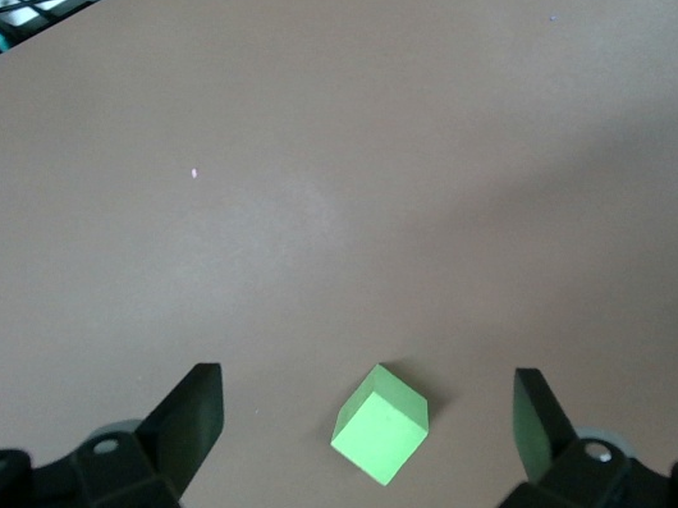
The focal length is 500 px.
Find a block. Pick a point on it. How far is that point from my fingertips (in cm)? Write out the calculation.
Where the fingertips would meet: at (369, 393), depth: about 16.4 cm
Block: at (380, 428), depth: about 41.5 cm
Forward = object depth - fingertip depth = 41.5 - 16.4 = 25.1 cm
Right of the fingertips: about -0.6 cm
Down from the fingertips: about 12.4 cm
Straight-line distance = sqrt(forward^2 + right^2 + down^2) = sqrt(25.1^2 + (-0.6)^2 + 12.4^2) = 28.0 cm
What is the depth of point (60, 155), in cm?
47.0
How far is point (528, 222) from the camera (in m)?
0.461
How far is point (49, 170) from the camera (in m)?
0.471
